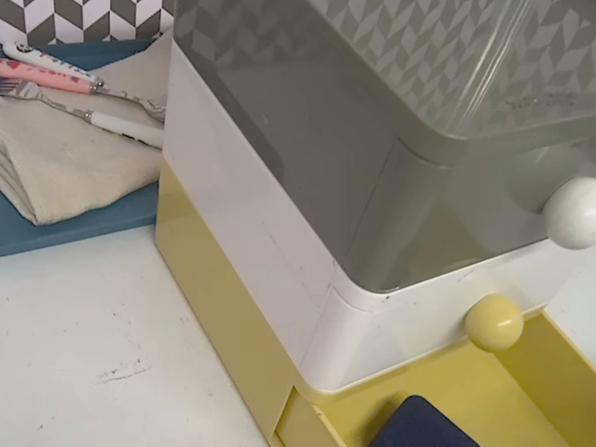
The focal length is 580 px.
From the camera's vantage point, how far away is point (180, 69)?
1.119 ft

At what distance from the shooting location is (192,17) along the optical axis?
321 mm

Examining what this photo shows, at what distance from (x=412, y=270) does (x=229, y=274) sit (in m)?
0.12

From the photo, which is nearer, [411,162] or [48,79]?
[411,162]

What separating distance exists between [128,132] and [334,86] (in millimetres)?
288

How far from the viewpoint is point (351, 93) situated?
0.770 feet

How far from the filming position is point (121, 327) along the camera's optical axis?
1.237ft

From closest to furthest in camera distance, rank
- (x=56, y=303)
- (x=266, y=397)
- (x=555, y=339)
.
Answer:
(x=266, y=397), (x=56, y=303), (x=555, y=339)

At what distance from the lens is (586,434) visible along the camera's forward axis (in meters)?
0.41

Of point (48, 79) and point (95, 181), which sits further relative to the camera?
point (48, 79)

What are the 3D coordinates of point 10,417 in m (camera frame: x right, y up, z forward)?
(-0.168, -0.106, 0.310)

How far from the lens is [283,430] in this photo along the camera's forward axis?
33.4cm

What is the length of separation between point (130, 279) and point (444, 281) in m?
0.23

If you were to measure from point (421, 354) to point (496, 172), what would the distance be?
136mm

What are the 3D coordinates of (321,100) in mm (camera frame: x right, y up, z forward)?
(8, 43, 249)

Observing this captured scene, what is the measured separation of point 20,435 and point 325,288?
0.20 meters

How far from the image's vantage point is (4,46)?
0.51 m

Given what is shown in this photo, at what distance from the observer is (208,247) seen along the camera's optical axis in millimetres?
357

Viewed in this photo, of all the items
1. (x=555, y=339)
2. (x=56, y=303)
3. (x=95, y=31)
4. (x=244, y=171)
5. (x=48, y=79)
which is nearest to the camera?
(x=244, y=171)

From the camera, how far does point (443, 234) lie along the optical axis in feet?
0.82

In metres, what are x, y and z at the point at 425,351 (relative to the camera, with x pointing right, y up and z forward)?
(0.072, -0.071, 0.337)

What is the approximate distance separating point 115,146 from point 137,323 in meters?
0.15
